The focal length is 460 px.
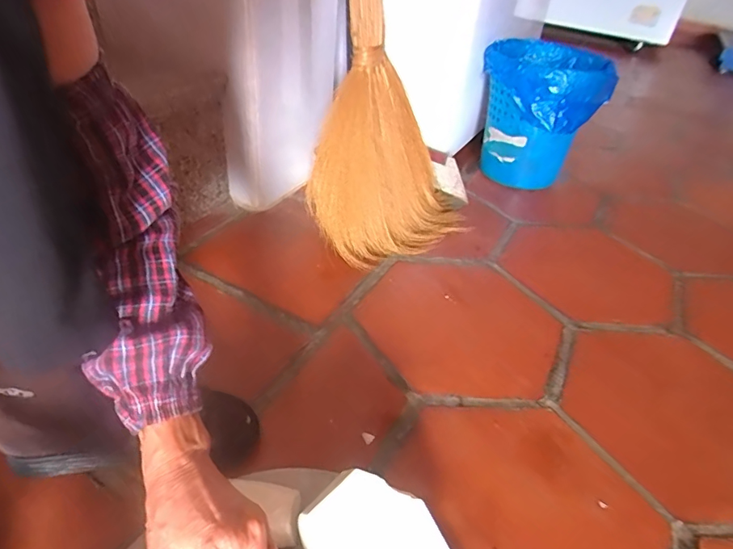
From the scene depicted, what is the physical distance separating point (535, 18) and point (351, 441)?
1489 millimetres

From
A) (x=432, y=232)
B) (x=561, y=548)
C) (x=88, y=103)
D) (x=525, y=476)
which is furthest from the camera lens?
(x=432, y=232)

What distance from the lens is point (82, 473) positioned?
16.88 inches

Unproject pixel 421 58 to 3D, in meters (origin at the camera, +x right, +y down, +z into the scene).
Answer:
(0.099, -0.387, 0.824)

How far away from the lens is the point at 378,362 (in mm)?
565

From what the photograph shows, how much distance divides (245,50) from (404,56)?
332 mm

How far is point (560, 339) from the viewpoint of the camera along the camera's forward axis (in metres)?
0.608

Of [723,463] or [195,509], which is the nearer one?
[195,509]

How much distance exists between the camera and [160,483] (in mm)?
313

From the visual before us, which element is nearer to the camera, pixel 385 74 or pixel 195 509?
pixel 195 509

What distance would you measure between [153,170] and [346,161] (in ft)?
1.200

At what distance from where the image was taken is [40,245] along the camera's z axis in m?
0.212

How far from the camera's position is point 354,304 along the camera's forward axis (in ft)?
2.116

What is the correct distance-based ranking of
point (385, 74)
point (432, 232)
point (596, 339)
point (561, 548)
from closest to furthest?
point (561, 548), point (596, 339), point (385, 74), point (432, 232)

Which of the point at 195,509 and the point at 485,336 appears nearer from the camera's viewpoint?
the point at 195,509

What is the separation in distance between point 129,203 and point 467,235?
0.573 metres

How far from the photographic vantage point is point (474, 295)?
675 millimetres

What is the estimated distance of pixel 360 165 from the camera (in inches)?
26.65

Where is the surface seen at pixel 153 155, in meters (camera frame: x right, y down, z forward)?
(-0.153, -0.086, 0.332)

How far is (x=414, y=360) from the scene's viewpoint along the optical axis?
22.50 inches

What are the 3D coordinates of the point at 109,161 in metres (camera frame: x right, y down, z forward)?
(-0.165, -0.073, 0.297)

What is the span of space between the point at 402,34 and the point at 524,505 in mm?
774

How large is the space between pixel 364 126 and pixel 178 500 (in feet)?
1.747
